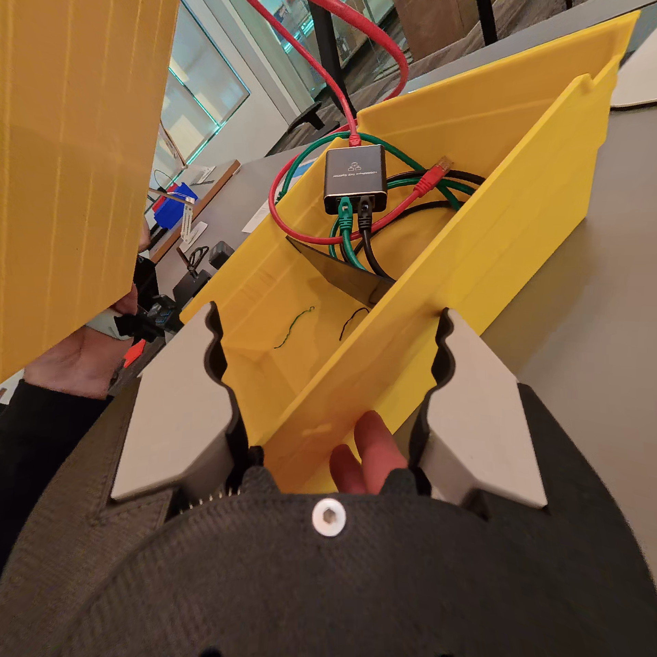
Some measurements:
Question: The point at (186, 463) is how far from the camera?
Answer: 62 mm

Question: The point at (368, 350) is how far from the camera?
Answer: 122 mm

Question: The black divider @ (348, 273) is how far from the camera?
Answer: 209 mm

Question: The held bin @ (71, 160) is how far from the camera?
Answer: 158 mm

Question: The loose red plug @ (432, 178) is how far from the camera?
Answer: 206 mm

Question: The small black switch @ (355, 174) is how far from the camera?
Answer: 207 mm

